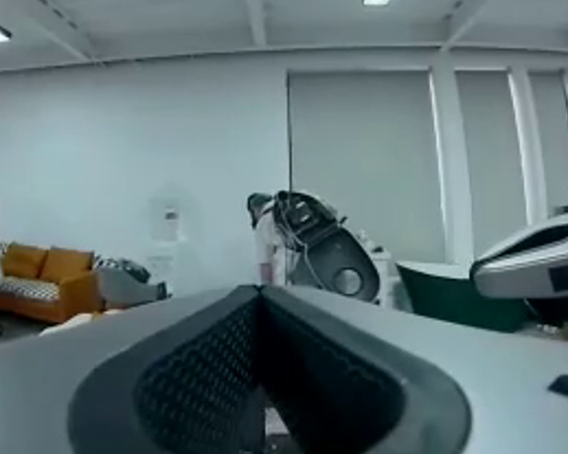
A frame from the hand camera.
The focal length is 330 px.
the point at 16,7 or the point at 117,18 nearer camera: the point at 16,7
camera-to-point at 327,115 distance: 324 centimetres
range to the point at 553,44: 279 centimetres
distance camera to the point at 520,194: 333 centimetres
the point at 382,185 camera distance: 332 centimetres
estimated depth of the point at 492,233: 335 centimetres
